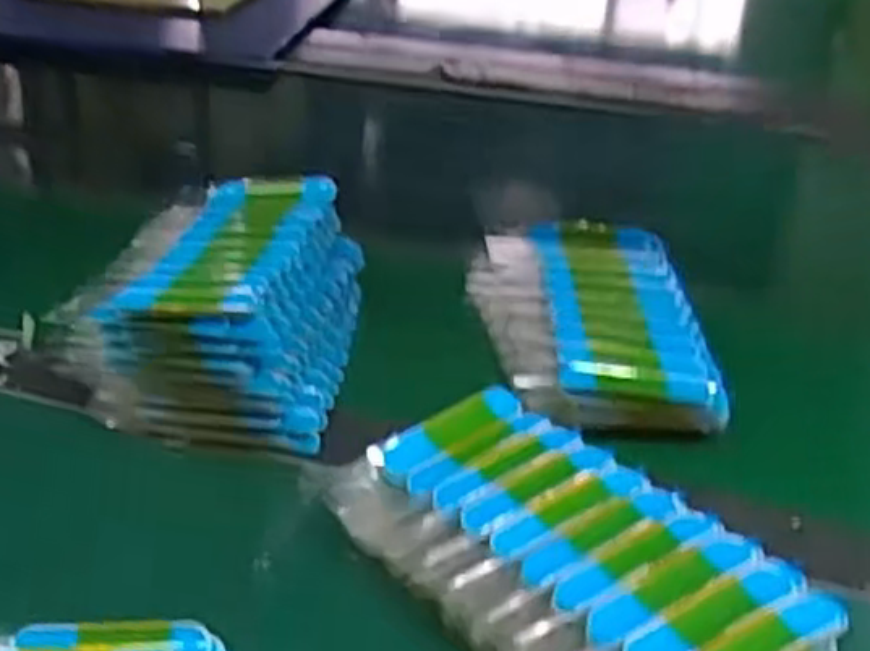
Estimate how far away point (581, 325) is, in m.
0.519
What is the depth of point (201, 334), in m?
0.495
